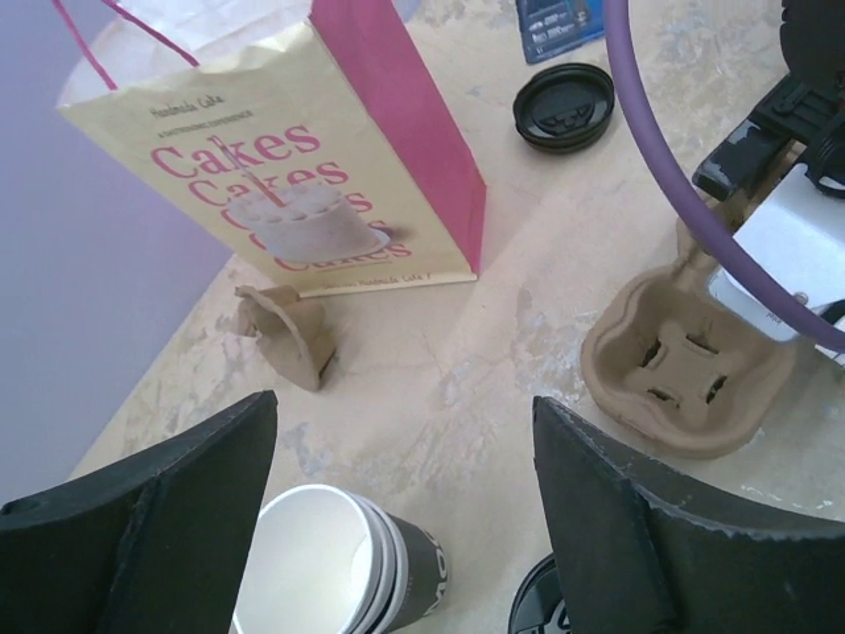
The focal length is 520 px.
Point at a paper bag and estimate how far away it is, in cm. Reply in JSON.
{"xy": [288, 122], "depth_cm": 31.0}
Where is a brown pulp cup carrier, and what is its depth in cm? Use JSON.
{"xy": [676, 369], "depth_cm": 34.1}
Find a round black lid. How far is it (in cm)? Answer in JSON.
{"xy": [564, 106], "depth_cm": 48.8}
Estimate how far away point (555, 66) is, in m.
0.496
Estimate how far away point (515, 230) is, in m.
0.476
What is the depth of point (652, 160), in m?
0.139
